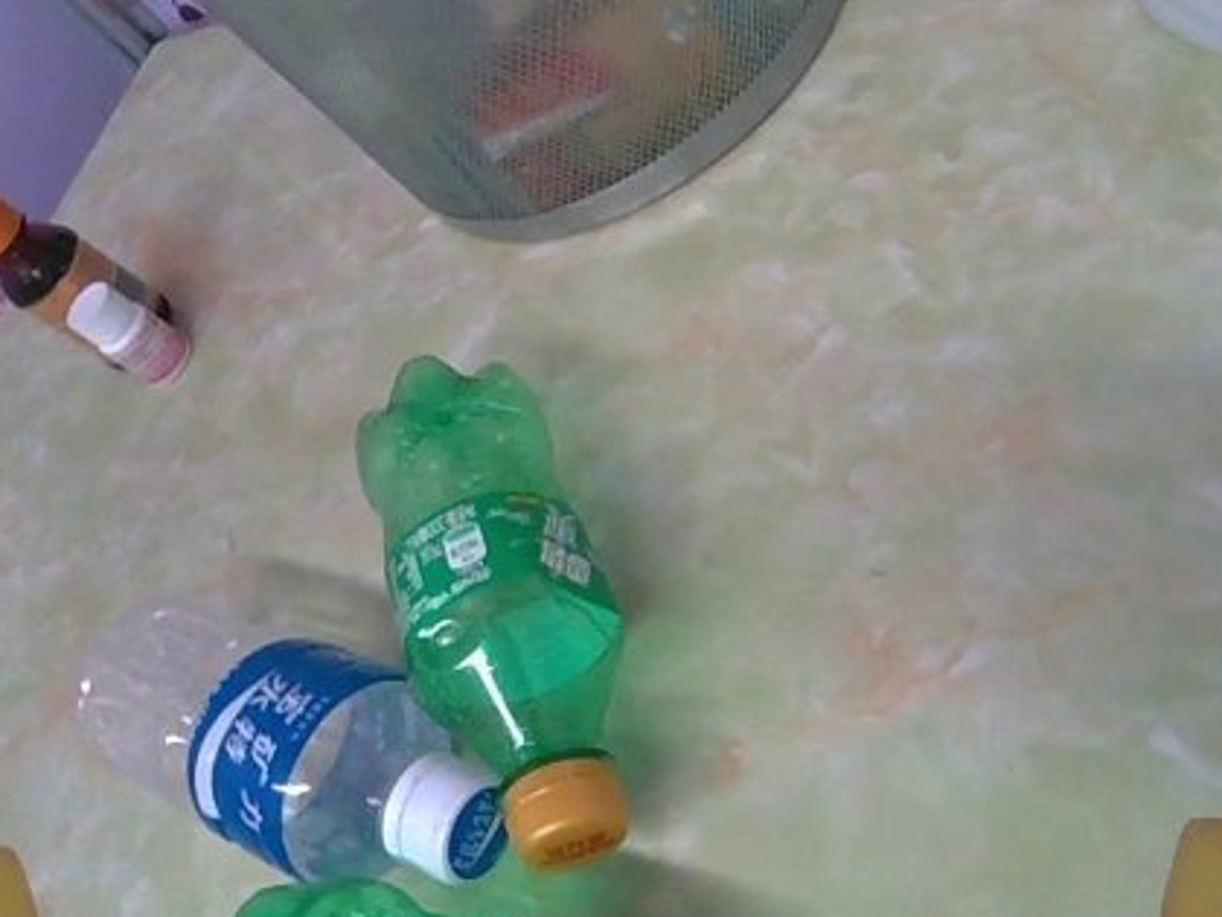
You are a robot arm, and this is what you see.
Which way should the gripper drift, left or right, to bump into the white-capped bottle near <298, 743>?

left

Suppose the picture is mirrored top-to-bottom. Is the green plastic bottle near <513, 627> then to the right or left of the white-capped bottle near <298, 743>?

right

